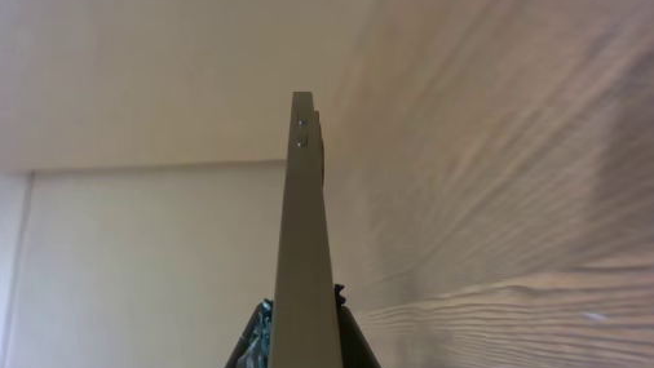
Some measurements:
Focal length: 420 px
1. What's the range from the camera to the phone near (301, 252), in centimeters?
9 cm.
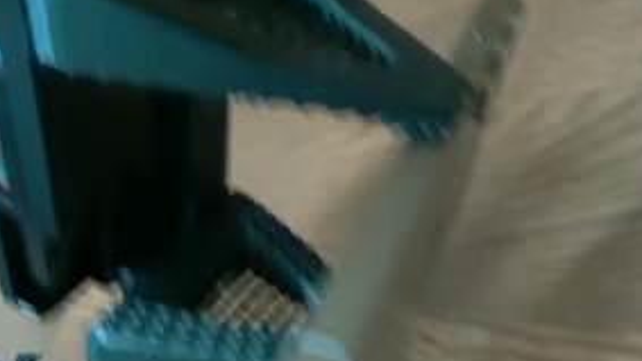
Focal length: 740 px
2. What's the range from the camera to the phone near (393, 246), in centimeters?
12 cm.
